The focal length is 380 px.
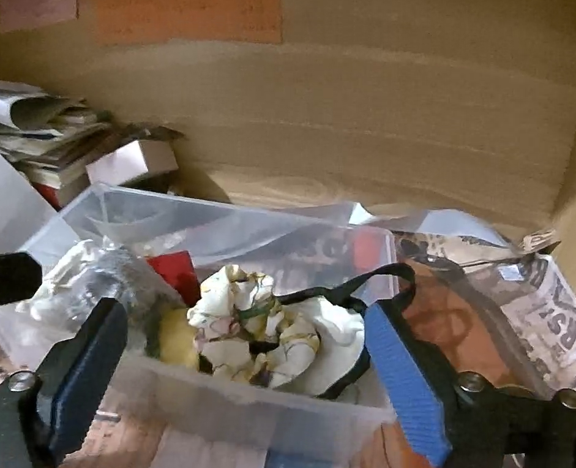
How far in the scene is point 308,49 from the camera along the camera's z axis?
0.322 m

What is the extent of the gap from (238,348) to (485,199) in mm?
302

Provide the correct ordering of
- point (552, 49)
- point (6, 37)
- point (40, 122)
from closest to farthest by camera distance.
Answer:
point (552, 49) → point (40, 122) → point (6, 37)

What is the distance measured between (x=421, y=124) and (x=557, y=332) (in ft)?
0.808

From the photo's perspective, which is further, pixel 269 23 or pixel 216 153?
pixel 216 153

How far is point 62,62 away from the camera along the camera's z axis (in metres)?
0.364

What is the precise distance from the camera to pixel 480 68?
29.7 cm

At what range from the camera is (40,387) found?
0.066 m

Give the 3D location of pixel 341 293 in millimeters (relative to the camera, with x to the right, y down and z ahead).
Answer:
(35, 38, 240)

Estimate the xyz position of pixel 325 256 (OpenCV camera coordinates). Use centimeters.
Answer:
(3.2, 1.9, 32.3)

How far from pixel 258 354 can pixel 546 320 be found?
0.288 metres

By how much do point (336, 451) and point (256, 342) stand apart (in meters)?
0.086

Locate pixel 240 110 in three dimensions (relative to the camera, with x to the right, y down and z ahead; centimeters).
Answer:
(-4.6, -12.5, 36.6)

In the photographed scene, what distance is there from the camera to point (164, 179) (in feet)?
1.248

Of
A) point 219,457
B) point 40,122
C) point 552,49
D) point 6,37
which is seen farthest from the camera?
point 6,37

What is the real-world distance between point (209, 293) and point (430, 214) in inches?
10.22

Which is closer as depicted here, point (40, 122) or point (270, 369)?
point (270, 369)

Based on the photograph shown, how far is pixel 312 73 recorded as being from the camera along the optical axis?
33.4 centimetres

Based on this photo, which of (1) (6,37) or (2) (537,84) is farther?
(1) (6,37)

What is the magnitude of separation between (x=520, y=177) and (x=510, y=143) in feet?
0.135

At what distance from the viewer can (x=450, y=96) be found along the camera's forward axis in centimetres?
31.9

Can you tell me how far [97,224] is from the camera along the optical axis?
0.310 metres

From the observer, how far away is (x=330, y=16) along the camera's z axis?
0.301 m
